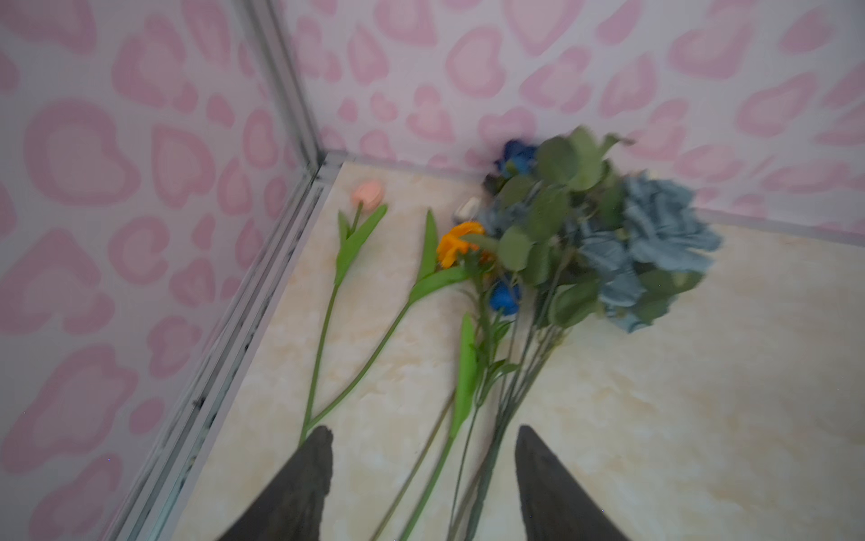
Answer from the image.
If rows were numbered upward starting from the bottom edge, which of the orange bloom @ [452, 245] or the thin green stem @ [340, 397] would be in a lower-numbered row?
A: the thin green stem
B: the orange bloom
A
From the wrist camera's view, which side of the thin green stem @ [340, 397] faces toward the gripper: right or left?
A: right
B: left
A
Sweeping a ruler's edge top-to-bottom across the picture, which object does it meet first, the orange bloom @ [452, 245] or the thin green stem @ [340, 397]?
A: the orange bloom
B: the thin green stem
A
